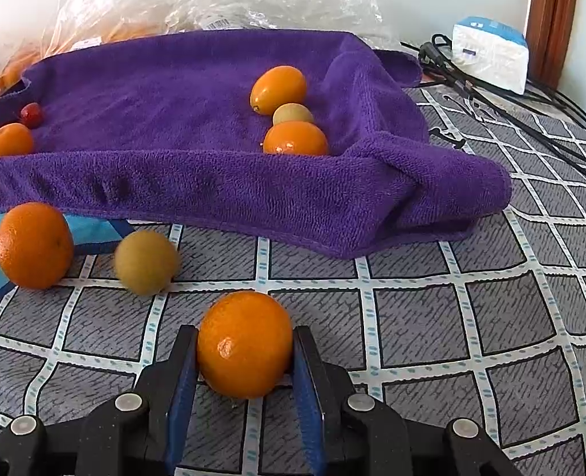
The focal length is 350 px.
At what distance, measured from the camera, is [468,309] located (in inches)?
5.19

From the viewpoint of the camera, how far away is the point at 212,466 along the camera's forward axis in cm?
9.4

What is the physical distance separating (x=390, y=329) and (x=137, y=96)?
260 mm

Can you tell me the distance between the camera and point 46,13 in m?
0.354

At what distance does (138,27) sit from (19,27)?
26.2 cm

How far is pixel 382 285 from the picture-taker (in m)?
0.142

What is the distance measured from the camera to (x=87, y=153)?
0.475ft

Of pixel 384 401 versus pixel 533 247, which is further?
pixel 533 247

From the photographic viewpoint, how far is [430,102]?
0.810ft

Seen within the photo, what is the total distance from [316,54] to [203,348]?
26.7 cm

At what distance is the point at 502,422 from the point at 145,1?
19.68 inches

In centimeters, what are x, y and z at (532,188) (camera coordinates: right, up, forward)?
(15.6, 3.2, 18.7)

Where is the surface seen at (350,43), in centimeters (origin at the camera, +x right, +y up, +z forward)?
(5.2, 16.1, 25.8)

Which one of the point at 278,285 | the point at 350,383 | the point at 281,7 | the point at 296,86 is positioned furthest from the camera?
the point at 281,7

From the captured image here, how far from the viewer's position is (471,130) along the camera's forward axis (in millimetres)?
227

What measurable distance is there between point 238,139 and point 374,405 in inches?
6.73

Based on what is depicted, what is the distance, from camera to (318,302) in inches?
5.38

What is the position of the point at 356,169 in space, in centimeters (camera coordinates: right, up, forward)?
(2.5, 2.7, 13.6)

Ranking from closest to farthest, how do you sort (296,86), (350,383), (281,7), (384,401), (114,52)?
(350,383) < (384,401) < (296,86) < (114,52) < (281,7)

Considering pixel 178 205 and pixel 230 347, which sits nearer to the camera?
pixel 230 347

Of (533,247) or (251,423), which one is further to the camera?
(533,247)

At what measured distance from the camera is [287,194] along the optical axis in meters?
0.146

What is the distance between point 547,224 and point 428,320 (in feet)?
0.361
